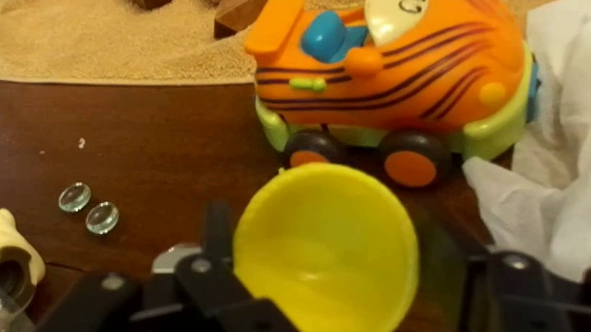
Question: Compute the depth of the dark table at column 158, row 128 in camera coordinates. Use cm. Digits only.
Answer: 34.4

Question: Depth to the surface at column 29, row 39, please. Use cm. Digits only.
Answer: 48.9

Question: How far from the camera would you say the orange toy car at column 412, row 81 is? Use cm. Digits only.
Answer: 22.9

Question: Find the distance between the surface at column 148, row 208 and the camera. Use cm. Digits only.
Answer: 29.1

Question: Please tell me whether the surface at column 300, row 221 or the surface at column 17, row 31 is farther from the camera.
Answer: surface at column 17, row 31

